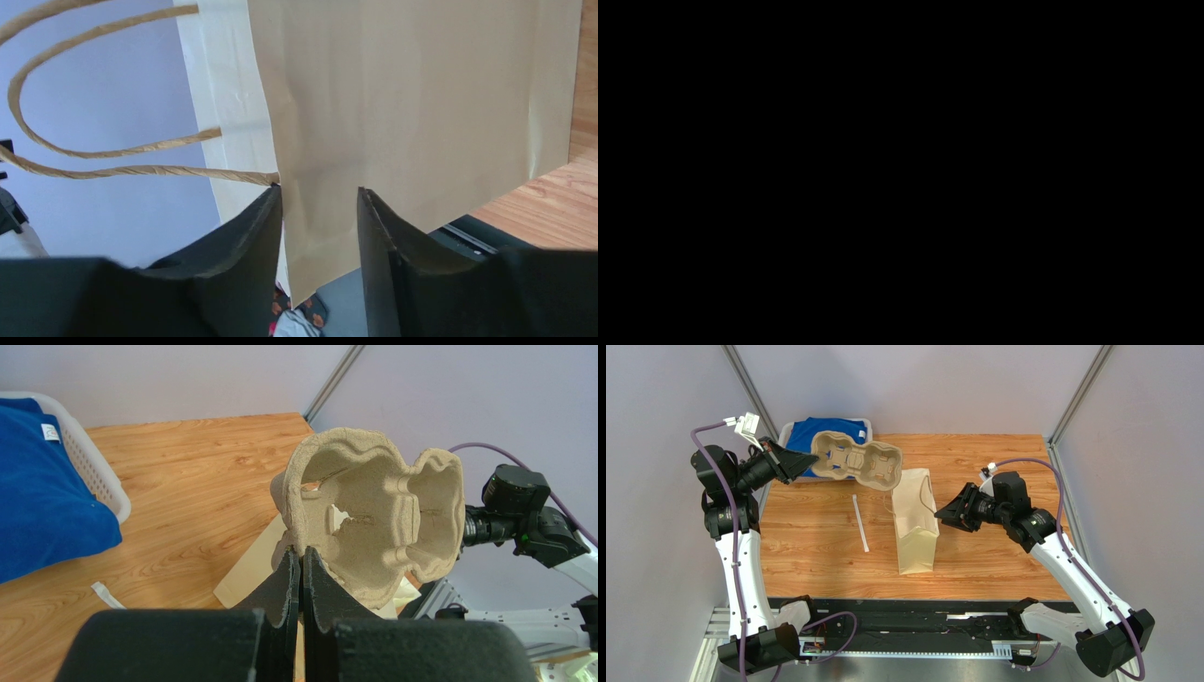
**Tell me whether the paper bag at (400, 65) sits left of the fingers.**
No.

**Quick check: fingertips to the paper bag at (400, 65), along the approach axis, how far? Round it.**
About 7 cm.

